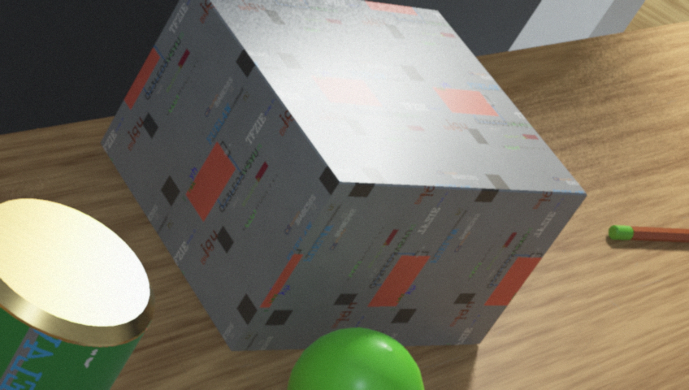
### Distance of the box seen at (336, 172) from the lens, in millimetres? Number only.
817

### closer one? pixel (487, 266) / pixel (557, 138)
pixel (487, 266)

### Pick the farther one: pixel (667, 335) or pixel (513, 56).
pixel (513, 56)

